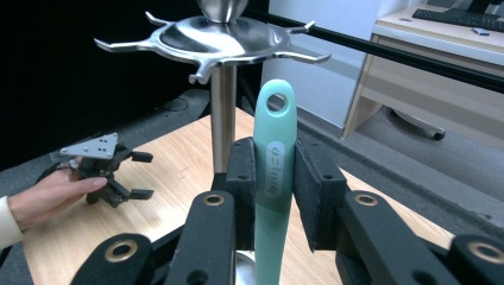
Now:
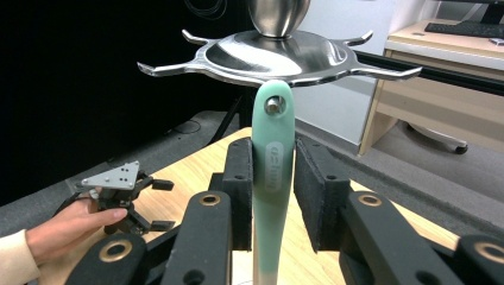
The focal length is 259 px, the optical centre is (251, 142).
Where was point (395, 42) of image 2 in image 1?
[382, 26]
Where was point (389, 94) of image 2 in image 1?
[374, 79]
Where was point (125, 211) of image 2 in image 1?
[105, 180]
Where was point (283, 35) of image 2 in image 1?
[228, 21]
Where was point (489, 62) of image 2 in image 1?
[468, 51]
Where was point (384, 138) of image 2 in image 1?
[367, 122]
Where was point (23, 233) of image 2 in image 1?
[5, 199]
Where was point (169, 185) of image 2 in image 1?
[148, 158]
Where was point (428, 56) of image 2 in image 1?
[413, 43]
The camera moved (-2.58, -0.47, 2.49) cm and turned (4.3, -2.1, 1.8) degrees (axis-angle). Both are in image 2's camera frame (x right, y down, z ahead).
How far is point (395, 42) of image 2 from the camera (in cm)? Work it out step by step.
Same point in image 1: (382, 26)
Lens distortion: small
Without the rotation = (382, 26) rotated by (-4.3, 2.1, -1.8) degrees = (386, 43)
Parallax in x = 386 − 395 = -9 px, too small to triangulate
Depth by eye ≈ 127.4 cm
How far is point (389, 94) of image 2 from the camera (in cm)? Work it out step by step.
Same point in image 1: (374, 79)
Lens distortion: small
Without the rotation = (374, 79) rotated by (-4.3, 2.1, -1.8) degrees = (382, 94)
Parallax in x = 382 − 389 = -7 px, too small to triangulate
Depth by eye ≈ 141.0 cm
